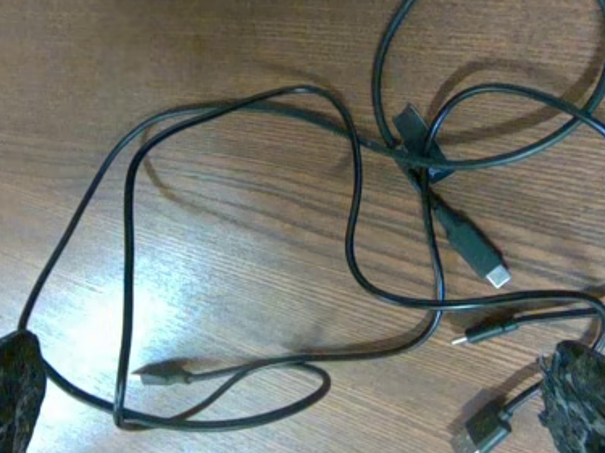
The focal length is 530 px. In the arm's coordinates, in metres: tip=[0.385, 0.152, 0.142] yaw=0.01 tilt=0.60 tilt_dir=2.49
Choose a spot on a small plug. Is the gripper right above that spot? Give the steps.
Small plug: pixel (486, 431)
Spot straight below the gripper: (465, 231)
Error right in the image ≈ 0.011 m
Error up in the image ≈ -0.086 m
Image right, in the arm's axes = (cos(yaw), sin(yaw)) = (cos(0.01), sin(0.01)) = (1.000, 0.010)
Image up, in the arm's axes = (-sin(yaw), cos(yaw)) = (-0.010, 1.000)
Move = error right · image right + error up · image up = 0.011 · (1.000, 0.010) + (-0.086) · (-0.010, 1.000) = (0.012, -0.086) m
Goal = tip + move = (0.385, 0.152) + (0.012, -0.086) = (0.397, 0.066) m
Distance to move = √(0.012² + (-0.086)²) = 0.087 m
Lined up (within 0.02 m)? 0.087 ≥ 0.02, so no
